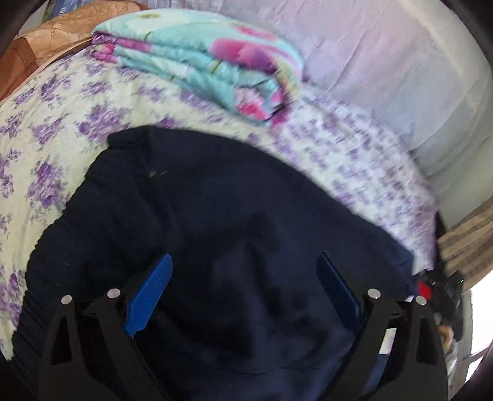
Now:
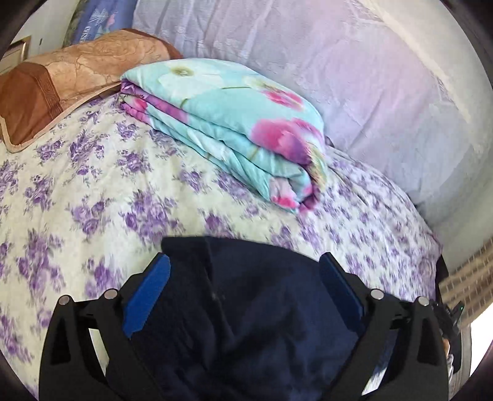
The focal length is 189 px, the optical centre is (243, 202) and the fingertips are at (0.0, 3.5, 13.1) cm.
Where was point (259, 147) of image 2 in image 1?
[221, 61]
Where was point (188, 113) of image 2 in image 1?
[151, 43]
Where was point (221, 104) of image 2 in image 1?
[183, 31]
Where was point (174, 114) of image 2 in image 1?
[139, 48]
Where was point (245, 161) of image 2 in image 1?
[208, 76]
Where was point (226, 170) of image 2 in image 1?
[189, 88]
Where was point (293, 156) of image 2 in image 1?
[256, 63]
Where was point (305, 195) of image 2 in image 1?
[275, 105]
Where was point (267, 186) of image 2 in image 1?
[231, 96]
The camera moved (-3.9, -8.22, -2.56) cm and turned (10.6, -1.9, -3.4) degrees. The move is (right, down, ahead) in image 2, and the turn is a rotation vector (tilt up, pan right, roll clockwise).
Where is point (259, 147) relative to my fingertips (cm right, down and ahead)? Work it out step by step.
Same point in image 1: (221, 61)
Lens distortion: too large to triangulate
Depth ≈ 28.3 cm
Right of the camera ≈ 2.4 cm
Down from the camera ≈ -8.5 cm
Offset = (right, down, depth) - fingertips = (2.4, -8.5, 28.3) - (0.0, 3.5, 13.1) = (2.4, -12.0, 15.2) cm
If I closed now, would that point be between the fingertips? no
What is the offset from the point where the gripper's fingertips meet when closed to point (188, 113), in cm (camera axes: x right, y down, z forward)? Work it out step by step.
Same point in image 1: (151, 43)
Lens distortion: too large to triangulate
Depth ≈ 27.6 cm
Right of the camera ≈ -9.1 cm
Down from the camera ≈ -14.5 cm
Offset = (right, down, depth) - fingertips = (-9.1, -14.5, 27.6) - (0.0, 3.5, 13.1) = (-9.1, -18.0, 14.5) cm
If I closed now, would that point be between the fingertips? no
